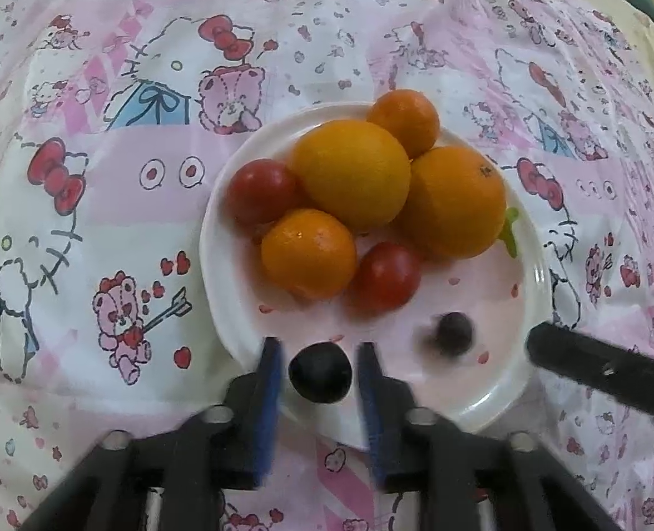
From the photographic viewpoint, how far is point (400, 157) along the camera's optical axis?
15.4 centimetres

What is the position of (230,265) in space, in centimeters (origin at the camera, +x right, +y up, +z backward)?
(-4.3, 0.0, -14.8)

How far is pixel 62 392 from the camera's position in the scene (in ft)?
0.37

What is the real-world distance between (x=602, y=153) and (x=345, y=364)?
33.1cm

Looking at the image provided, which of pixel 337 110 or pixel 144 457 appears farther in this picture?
pixel 337 110

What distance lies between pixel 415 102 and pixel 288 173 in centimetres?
8.6

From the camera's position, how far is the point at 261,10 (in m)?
0.23

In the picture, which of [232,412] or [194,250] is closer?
[232,412]

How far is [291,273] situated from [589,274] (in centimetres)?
23.3

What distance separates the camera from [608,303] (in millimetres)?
220

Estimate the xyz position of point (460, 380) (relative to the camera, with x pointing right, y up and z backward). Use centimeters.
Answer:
(7.0, -6.0, -16.4)

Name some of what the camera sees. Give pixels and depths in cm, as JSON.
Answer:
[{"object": "white plate", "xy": [494, 403], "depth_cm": 14.7}]

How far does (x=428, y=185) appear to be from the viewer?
0.17 metres

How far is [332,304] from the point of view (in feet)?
0.57

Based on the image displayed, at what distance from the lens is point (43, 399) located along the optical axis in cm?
10.8

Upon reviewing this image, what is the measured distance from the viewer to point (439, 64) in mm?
248

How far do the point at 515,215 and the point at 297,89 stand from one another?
0.17 meters

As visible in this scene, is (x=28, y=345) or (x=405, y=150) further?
(x=405, y=150)
